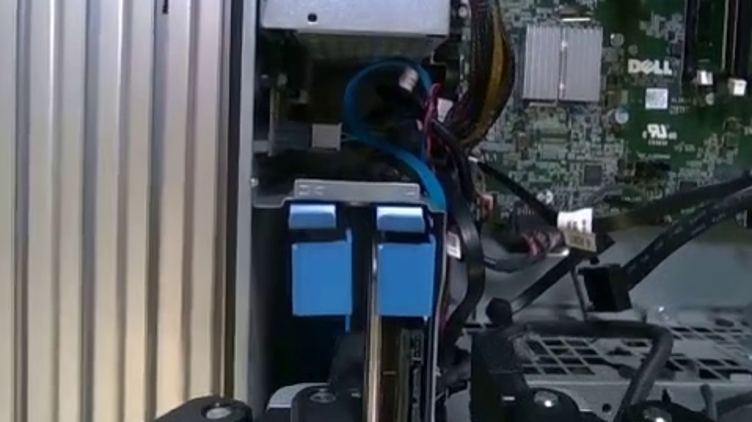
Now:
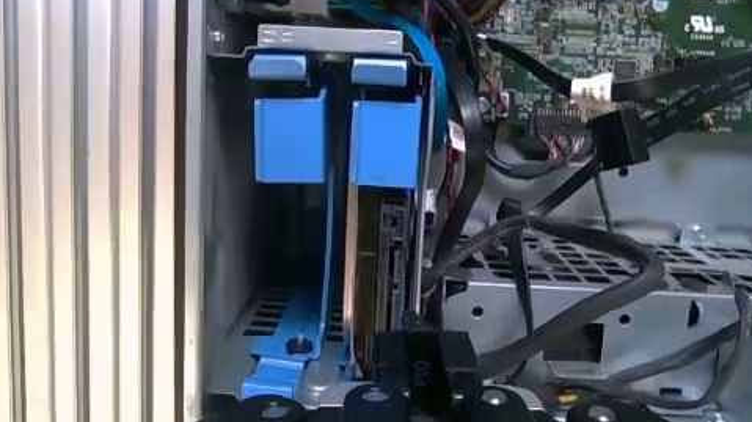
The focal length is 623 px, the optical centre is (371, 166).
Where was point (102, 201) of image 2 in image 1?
[110, 299]
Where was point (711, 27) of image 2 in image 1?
[666, 134]
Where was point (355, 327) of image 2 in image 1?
out of view
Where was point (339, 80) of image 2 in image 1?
[362, 221]
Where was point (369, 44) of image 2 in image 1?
[391, 195]
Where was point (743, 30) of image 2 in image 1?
[692, 136]
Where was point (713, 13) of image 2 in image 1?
[666, 122]
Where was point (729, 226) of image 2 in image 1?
[688, 306]
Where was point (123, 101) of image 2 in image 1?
[131, 204]
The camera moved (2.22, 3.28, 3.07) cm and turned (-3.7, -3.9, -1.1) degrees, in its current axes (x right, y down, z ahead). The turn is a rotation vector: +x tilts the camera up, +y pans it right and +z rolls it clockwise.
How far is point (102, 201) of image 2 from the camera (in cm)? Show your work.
In image 1: (110, 299)
Lens distortion: small
Corrected for the turn = (110, 299) rotated by (3.7, 3.9, 1.1) degrees = (159, 250)
Shift in x = 159 - 102 = 57 px
Pixels from centre = 159 - 371 = -212 px
Depth = (focal length * move right - pixels from centre * move ahead) / shift = (623 * 2.22 - (-212) * 3.07) / 57 = (1383.06 - (-650.84)) / 57 = 2033.9 / 57 = 35.7 cm
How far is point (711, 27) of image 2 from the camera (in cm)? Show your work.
In image 1: (666, 134)
Lens distortion: small
Corrected for the turn = (666, 134) rotated by (3.7, 3.9, 1.1) degrees = (722, 98)
Shift in y = 98 - 27 = 71 px
Pixels from centre = 98 - 166 = -68 px
Depth = (focal length * move down - pixels from centre * move ahead) / shift = (623 * 3.28 - (-68) * 3.07) / 71 = (2043.44 - (-208.76)) / 71 = 2252.2 / 71 = 31.7 cm
